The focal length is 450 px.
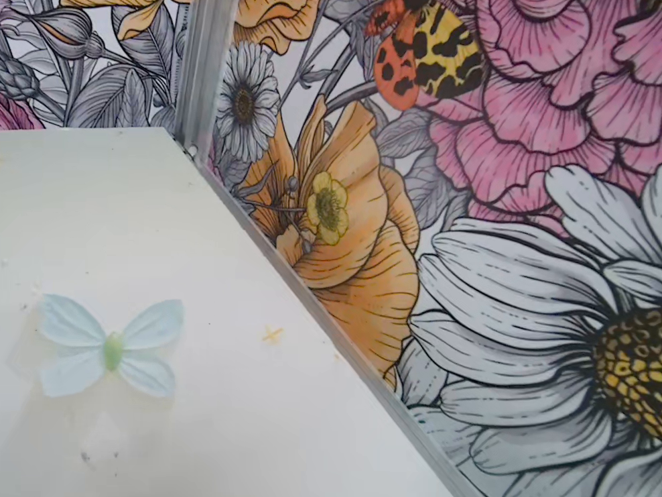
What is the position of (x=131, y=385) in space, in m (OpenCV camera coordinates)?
(-0.132, 0.085, 0.272)

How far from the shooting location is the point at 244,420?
0.288 meters

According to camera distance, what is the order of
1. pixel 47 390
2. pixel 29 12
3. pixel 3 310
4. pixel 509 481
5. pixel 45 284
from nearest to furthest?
pixel 47 390 < pixel 3 310 < pixel 45 284 < pixel 509 481 < pixel 29 12

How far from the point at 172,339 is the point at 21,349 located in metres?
0.101

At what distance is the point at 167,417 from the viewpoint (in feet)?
0.877

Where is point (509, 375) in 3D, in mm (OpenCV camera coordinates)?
(124, 88, 349)

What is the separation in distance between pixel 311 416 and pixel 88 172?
31.2 cm

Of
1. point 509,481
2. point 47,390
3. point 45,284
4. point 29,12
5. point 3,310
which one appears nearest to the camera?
point 47,390

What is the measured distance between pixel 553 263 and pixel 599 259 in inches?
0.96

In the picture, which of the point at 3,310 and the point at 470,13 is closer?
the point at 3,310

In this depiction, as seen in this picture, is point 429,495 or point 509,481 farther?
point 509,481

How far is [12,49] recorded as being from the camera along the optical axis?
40.8 centimetres

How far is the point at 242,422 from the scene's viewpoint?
0.940ft

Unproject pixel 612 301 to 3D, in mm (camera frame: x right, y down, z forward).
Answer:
(160, 31, 300)

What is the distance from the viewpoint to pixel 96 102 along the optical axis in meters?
0.496

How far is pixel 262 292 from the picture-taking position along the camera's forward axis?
38.6 centimetres

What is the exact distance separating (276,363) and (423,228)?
15.4 cm

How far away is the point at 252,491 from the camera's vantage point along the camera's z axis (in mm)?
255

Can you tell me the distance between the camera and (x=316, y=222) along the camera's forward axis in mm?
466

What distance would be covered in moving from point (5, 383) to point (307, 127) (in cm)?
33.5

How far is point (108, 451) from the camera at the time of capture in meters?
0.235

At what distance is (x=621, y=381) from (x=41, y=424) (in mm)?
347
